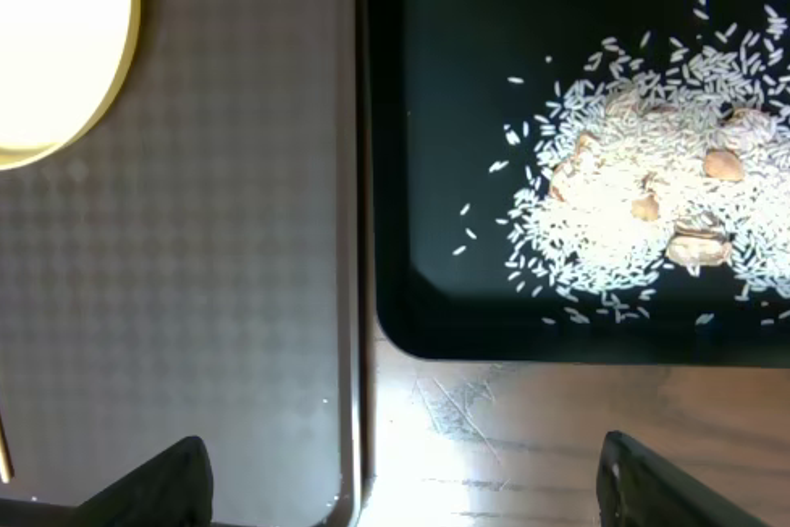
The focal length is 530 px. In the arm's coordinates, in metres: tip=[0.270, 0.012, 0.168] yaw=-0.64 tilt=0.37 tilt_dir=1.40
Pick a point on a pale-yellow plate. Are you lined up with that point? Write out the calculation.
Pale-yellow plate: pixel (5, 70)
Where the gripper would land: (456, 322)
Offset right in the image: about -0.254 m
Offset up in the image: about 0.136 m
Image right, in the arm's axes = (cos(yaw), sin(yaw)) = (cos(-0.64), sin(-0.64)) = (0.802, -0.597)
Image up, in the arm's axes = (-sin(yaw), cos(yaw)) = (0.597, 0.802)
Move = offset right * image right + offset up * image up = -0.254 * (0.802, -0.597) + 0.136 * (0.597, 0.802) = (-0.123, 0.261) m
Target = tip + move = (0.270, 0.012) + (-0.123, 0.261) = (0.147, 0.273) m
Distance to move = sqrt((-0.123)^2 + 0.261^2) = 0.289 m
Lined up (within 0.02 m)? 0.289 >= 0.02, so no
